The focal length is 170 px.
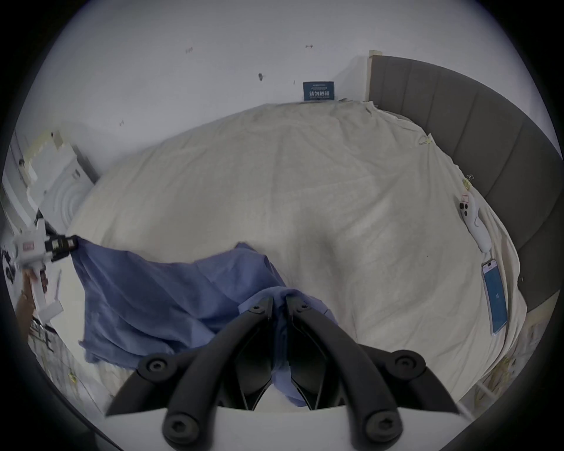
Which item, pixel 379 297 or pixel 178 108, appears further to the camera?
pixel 178 108

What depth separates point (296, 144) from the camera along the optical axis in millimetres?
407

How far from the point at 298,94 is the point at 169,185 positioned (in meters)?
0.805

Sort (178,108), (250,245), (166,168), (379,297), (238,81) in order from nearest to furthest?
(379,297), (250,245), (166,168), (238,81), (178,108)

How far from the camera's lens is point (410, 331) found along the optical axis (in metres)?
0.149

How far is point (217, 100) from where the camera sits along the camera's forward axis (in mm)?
707

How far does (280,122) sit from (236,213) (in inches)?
16.63

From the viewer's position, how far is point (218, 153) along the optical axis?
447 millimetres

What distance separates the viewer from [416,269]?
0.193 metres

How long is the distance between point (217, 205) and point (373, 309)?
321mm

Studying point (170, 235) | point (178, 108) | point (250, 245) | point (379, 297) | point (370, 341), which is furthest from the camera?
point (178, 108)

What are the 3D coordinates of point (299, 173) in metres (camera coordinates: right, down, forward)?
(0.035, -0.107, 0.333)

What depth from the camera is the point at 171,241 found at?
0.284 metres

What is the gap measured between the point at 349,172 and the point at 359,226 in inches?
5.17

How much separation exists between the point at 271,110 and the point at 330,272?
74.8 cm

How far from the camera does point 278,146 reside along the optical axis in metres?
0.411

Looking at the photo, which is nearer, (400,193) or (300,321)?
(300,321)

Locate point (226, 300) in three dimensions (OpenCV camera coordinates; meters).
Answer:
(-0.069, 0.093, 0.187)

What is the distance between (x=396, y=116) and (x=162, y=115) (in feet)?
3.978

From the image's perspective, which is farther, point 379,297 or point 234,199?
point 234,199

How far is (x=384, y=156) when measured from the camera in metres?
0.331

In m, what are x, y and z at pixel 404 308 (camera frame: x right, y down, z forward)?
(0.165, 0.112, 0.169)

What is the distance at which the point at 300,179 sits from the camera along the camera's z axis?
323mm
